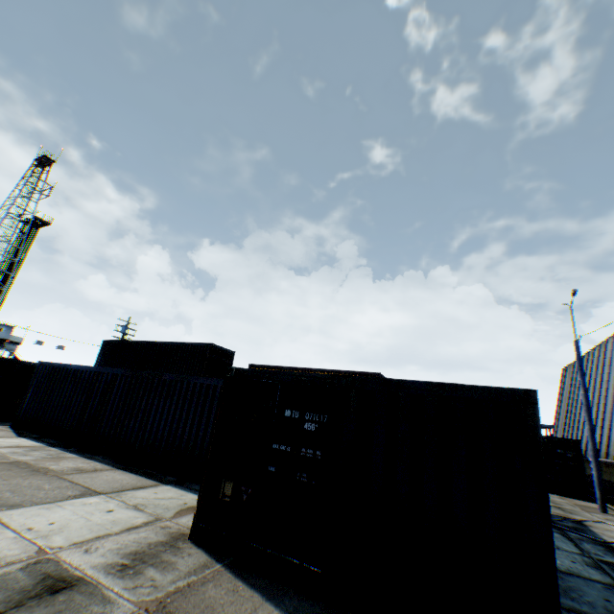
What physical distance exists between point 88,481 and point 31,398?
9.70 meters

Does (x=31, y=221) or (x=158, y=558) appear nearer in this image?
(x=158, y=558)

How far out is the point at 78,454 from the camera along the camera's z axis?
34.3 feet

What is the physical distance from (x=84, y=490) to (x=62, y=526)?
215 cm

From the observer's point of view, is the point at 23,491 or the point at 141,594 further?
the point at 23,491

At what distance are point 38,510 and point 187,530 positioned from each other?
107 inches

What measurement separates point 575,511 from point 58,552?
17.7 metres

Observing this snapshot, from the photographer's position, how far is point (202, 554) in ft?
16.1

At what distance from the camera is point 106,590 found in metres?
3.70

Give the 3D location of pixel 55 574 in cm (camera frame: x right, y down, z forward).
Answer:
(-317, 337, 387)

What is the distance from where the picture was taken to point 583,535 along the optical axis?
9.14 metres

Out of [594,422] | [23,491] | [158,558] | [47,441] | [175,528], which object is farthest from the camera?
[594,422]

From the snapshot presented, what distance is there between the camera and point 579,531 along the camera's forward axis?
9.62 m

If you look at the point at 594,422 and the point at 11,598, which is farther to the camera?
the point at 594,422

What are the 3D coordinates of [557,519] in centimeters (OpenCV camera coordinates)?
(890, 754, 1089)

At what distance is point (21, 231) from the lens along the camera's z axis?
1900 inches

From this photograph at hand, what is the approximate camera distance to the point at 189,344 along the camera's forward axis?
21922 millimetres

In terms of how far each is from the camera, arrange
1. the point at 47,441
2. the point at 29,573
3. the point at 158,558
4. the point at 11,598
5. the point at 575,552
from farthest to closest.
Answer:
the point at 47,441 → the point at 575,552 → the point at 158,558 → the point at 29,573 → the point at 11,598

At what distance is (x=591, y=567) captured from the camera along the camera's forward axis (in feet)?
22.1

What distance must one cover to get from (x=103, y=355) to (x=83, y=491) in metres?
22.3

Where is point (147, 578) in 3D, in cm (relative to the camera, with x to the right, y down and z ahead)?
(-211, 358, 406)

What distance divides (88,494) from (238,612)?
5149mm

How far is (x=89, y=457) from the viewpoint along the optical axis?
10.3 m
